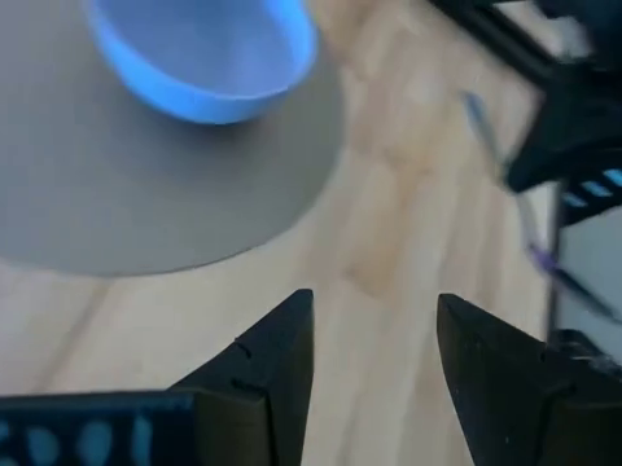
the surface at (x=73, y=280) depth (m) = 0.27
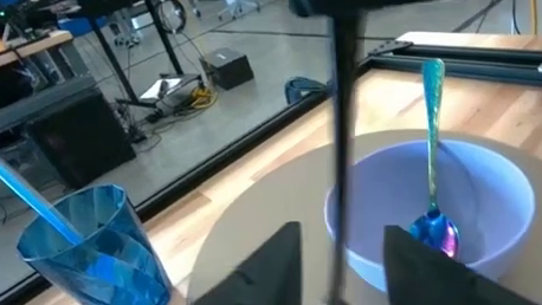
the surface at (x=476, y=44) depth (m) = 0.64
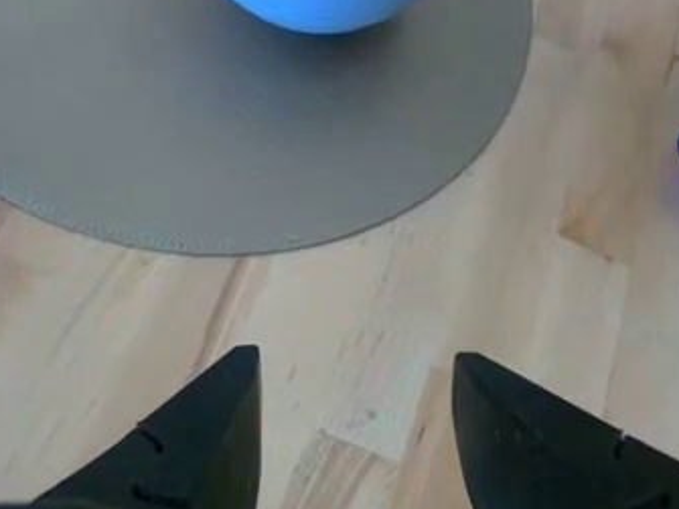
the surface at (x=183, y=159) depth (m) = 0.32
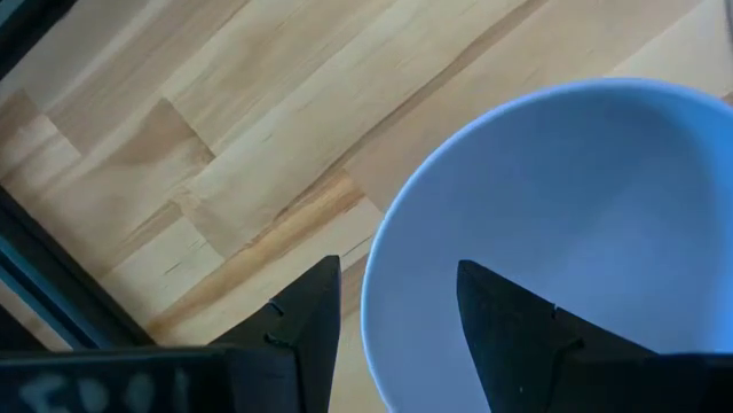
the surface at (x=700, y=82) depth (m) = 0.17
